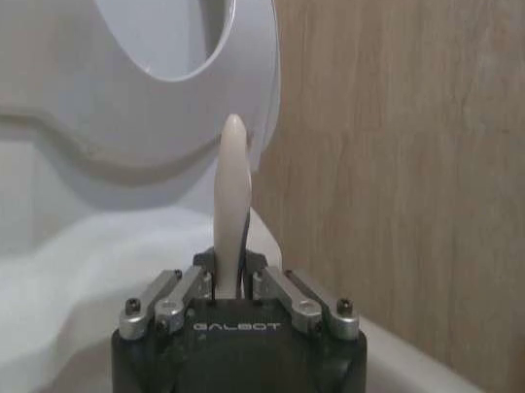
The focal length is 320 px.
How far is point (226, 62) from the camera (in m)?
0.374
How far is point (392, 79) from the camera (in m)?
0.619
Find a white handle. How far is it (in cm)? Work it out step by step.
Location: (231, 189)
Endpoints: (214, 206), (250, 207)
Size in the image = √((250 - 214)² + (207 - 206)²) = 36 px
Actual size ≈ 2.2 cm
Distance from the camera = focal length × actual size / size in the image = 320 × 2.2 / 36 = 19.6 cm
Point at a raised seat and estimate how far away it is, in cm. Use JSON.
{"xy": [97, 121], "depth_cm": 27.4}
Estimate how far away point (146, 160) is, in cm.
32.5
